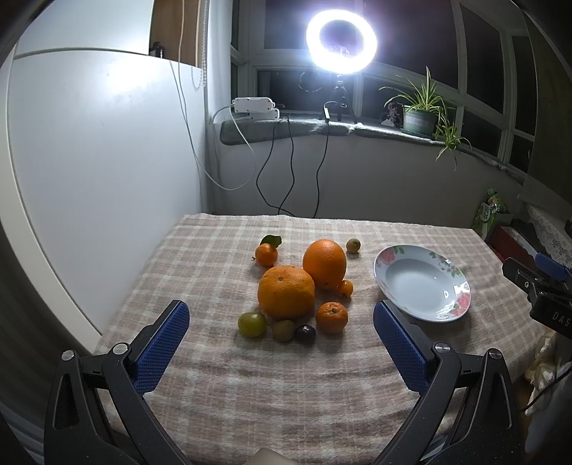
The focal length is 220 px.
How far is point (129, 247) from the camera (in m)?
0.327
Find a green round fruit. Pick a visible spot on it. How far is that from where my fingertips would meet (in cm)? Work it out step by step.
Where the fingertips would meet: at (281, 295), depth ~ 13.1 cm
Green round fruit: at (251, 324), depth ~ 24.2 cm
Forward = object depth - fingertip depth = 24.2 - 13.1 = 11.1 cm
Right of the fingertips ~ -3.5 cm
Down from the fingertips ~ 6.6 cm
Distance = sqrt(forward**2 + right**2 + down**2) = sqrt(11.1**2 + (-3.5)**2 + 6.6**2) = 13.4 cm
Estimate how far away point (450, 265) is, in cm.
30.7
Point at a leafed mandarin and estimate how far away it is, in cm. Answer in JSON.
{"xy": [266, 254], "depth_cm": 35.0}
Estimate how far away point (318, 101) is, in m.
1.240
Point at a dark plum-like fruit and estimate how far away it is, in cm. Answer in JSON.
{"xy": [305, 333], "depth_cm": 23.8}
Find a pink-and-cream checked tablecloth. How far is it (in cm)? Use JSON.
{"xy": [286, 393], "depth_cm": 18.9}
